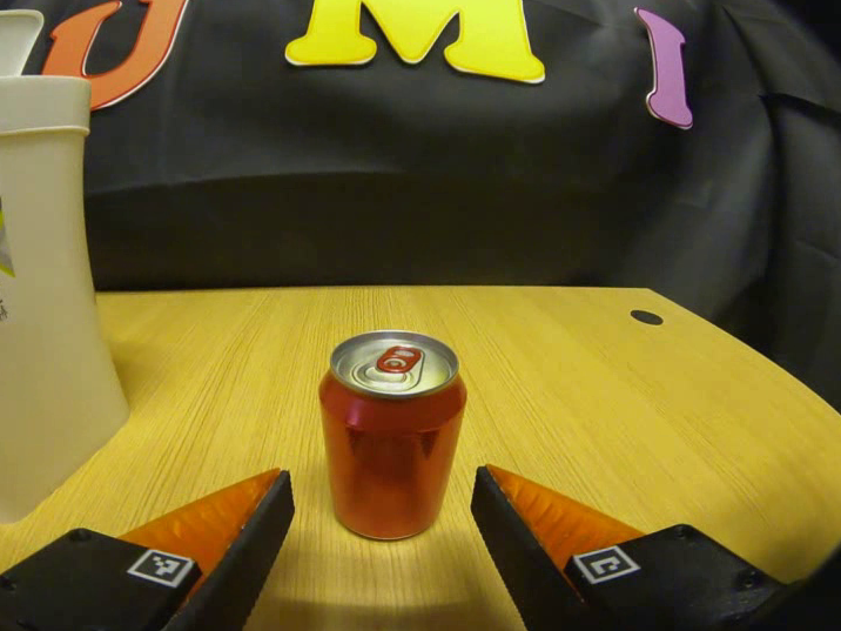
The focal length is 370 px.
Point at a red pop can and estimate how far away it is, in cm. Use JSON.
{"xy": [392, 438], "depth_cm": 13.7}
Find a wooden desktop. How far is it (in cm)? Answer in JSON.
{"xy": [580, 410], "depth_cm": 28.9}
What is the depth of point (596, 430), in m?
0.264
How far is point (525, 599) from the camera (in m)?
0.076
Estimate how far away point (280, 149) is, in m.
0.415
